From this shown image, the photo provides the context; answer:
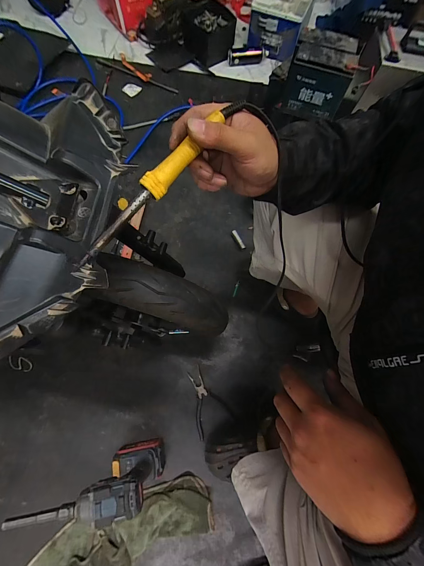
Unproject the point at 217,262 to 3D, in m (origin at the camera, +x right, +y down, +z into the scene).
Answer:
(0.020, -0.073, 0.892)

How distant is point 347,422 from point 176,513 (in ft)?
2.13

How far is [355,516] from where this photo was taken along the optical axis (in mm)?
203

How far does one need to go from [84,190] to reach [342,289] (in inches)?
17.95

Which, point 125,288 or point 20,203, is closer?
point 20,203

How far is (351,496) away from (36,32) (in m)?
1.80

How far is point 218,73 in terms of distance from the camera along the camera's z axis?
1160 mm

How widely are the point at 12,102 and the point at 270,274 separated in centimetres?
126.4

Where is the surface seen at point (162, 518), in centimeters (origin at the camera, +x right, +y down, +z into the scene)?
(-12.4, 59.0, 63.9)

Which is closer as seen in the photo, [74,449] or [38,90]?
[74,449]

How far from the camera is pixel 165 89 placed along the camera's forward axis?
1101 mm

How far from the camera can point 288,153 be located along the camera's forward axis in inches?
11.77

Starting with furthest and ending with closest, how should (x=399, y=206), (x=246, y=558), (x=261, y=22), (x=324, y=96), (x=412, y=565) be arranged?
(x=261, y=22)
(x=324, y=96)
(x=246, y=558)
(x=399, y=206)
(x=412, y=565)

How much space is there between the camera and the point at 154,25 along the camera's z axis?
3.718ft

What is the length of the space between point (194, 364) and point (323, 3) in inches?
80.10

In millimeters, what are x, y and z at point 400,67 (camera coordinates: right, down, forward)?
(558, -637, 754)

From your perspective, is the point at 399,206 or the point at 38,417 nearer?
the point at 399,206

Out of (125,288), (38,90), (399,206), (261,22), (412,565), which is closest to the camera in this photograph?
(412,565)

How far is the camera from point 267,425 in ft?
2.15

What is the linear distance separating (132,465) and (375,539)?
1.847 ft

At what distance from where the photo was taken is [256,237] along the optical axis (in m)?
0.63

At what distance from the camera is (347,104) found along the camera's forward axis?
815 millimetres

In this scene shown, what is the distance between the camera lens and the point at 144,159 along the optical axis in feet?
3.40
